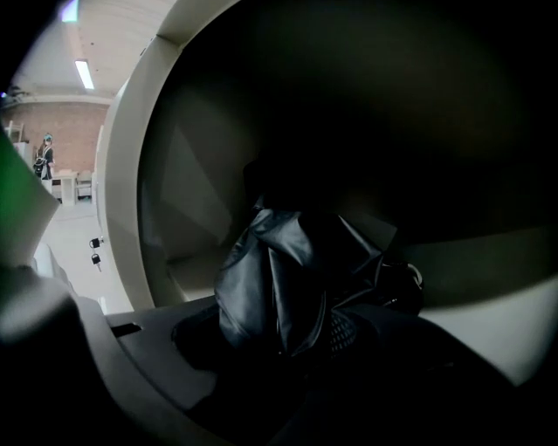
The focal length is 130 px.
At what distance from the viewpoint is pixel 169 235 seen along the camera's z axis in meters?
0.122

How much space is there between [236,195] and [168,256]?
121 millimetres

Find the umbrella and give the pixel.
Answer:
[271, 262]

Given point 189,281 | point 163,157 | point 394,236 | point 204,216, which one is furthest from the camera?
point 394,236

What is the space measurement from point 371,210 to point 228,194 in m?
0.330

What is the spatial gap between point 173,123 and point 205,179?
6.8 cm

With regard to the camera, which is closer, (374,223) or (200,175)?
(200,175)

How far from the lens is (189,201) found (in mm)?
131

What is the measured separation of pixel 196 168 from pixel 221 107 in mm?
74

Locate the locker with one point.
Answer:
[122, 218]

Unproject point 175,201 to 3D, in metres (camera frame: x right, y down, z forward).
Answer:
(-0.108, -0.023, 0.117)

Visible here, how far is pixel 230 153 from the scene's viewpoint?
0.493 ft

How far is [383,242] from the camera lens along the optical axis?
11.47 inches

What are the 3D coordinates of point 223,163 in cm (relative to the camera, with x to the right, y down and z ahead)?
(-6.9, -7.3, 14.8)

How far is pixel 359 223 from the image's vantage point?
1.027 feet

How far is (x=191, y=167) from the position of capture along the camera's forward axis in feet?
0.386

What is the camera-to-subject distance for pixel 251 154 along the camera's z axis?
0.178 meters

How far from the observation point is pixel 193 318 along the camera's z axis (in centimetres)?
6.6

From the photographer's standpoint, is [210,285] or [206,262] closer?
[210,285]
